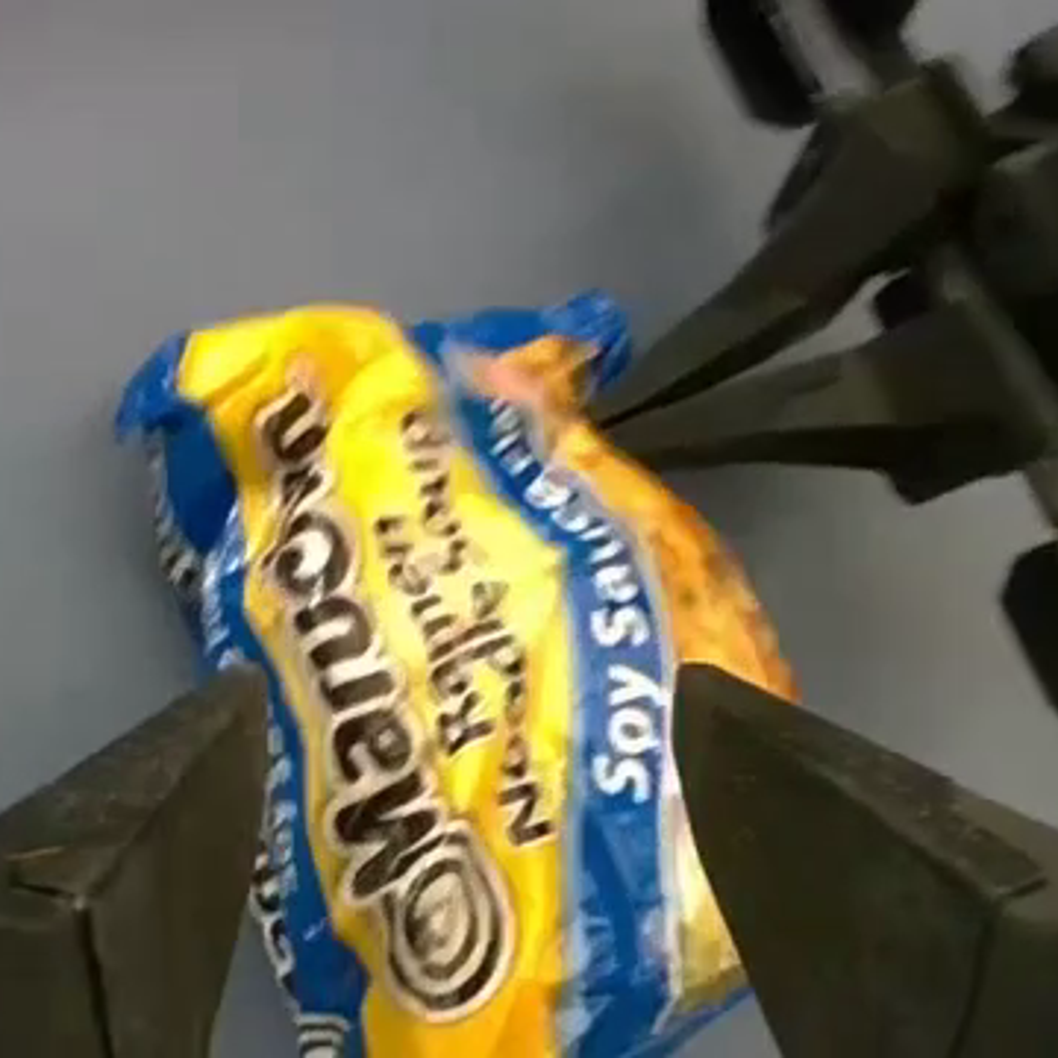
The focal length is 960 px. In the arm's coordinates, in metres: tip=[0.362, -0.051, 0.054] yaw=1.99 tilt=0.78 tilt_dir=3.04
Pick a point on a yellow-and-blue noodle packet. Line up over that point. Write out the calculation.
Yellow-and-blue noodle packet: pixel (468, 586)
Going straight down, the gripper lands at: (377, 727)
Offset right in the picture ≈ 0.013 m
Offset up in the picture ≈ 0.022 m
Picture right, in the arm's axes = (cos(yaw), sin(yaw)) = (cos(1.99), sin(1.99)) = (-0.407, 0.913)
Picture up, in the arm's axes = (-sin(yaw), cos(yaw)) = (-0.913, -0.407)
Move = offset right × picture right + offset up × picture up = 0.013 × (-0.407, 0.913) + 0.022 × (-0.913, -0.407) = (-0.025, 0.003) m
New position = tip + move = (0.362, -0.051) + (-0.025, 0.003) = (0.337, -0.048) m
Distance to move = √((-0.025)² + 0.003²) = 0.025 m
Lined up before moving (within 0.02 m)? 0.025 ≥ 0.02, so no
